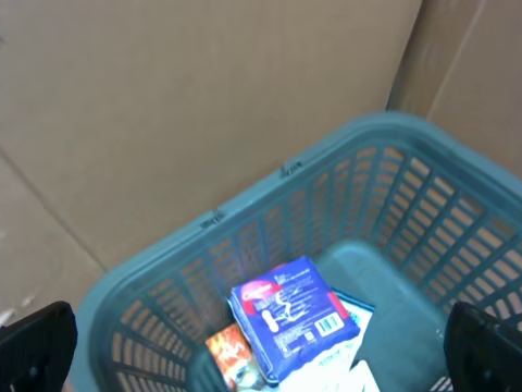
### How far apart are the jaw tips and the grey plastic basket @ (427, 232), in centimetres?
43.2 cm.

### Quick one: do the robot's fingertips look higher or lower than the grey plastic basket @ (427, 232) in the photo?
Lower.

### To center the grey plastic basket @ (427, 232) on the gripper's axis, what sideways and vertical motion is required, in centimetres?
Right by 22.8 cm, down by 17.2 cm.

